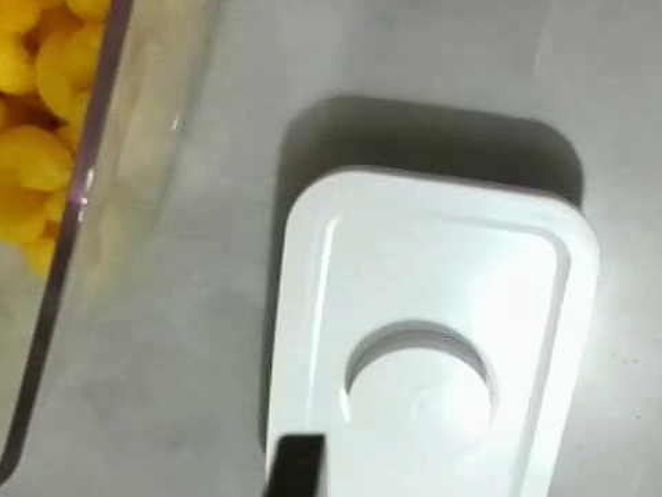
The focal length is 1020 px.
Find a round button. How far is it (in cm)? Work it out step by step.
Position in the image: (416, 385)
Endpoints: (348, 391), (489, 391)
Span in the image = 489 - 348 = 141 px
Real span ≈ 4.8 cm
Depth = focal length * real span / span in the image = 1020 * 4.8 / 141 = 34.7 cm
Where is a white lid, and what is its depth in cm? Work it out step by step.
Position in the image: (441, 267)
Endpoints: (273, 353), (571, 396)
Span in the image = sqrt((571 - 273)^2 + (396 - 353)^2) = 301 px
Real span ≈ 10.5 cm
Depth = focal length * real span / span in the image = 1020 * 10.5 / 301 = 35.6 cm
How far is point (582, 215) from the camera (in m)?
0.326
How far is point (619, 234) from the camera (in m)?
0.362
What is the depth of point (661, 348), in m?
0.383
